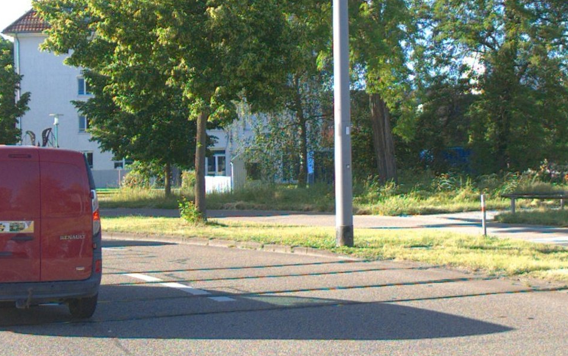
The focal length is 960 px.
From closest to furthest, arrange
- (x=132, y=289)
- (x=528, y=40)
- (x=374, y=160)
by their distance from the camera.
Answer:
1. (x=132, y=289)
2. (x=528, y=40)
3. (x=374, y=160)

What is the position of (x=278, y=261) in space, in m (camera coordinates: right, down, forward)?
(-0.10, 1.36, 16.42)

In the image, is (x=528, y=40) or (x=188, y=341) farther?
(x=528, y=40)

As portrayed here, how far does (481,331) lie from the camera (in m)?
9.37

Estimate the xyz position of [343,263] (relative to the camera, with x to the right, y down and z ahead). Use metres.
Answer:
(0.98, 1.35, 16.15)

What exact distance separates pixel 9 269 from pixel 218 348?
2.24 metres

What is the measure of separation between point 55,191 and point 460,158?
36.8 metres

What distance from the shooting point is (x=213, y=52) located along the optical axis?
88.9ft

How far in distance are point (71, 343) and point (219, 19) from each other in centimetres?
1390

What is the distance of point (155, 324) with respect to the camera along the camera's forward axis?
9740 mm

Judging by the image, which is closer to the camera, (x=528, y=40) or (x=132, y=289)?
(x=132, y=289)

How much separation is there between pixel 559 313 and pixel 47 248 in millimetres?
5429

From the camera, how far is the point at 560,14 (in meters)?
39.7

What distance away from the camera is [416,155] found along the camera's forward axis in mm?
44103

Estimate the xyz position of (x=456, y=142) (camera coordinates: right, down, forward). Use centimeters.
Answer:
(781, -154, 4402)

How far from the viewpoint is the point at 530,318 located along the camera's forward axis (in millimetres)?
10044

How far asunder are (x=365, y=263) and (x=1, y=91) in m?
19.1

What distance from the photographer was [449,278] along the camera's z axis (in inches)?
549

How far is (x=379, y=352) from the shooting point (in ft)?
27.1

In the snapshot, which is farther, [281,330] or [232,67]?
[232,67]

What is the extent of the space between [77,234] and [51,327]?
931mm

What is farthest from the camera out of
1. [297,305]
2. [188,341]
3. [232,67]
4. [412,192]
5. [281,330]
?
[412,192]

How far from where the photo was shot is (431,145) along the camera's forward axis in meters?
41.3
